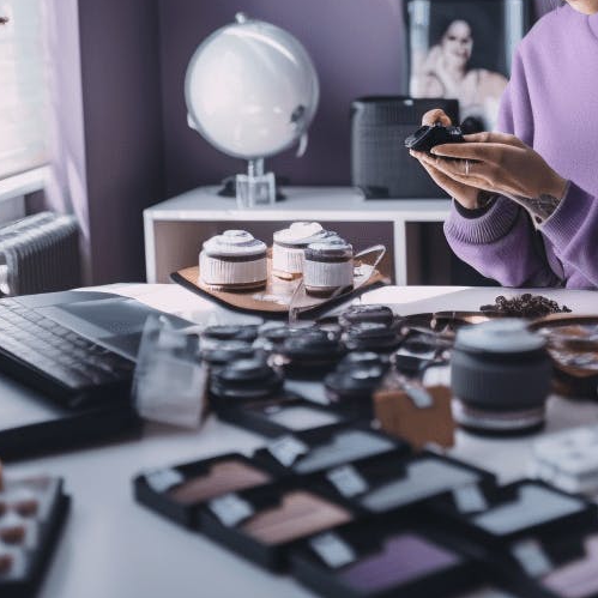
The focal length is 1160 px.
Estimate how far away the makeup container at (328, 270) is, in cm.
150.8
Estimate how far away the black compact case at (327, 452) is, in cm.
92.8
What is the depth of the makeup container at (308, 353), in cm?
118.7
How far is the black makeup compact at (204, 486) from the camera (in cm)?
90.3
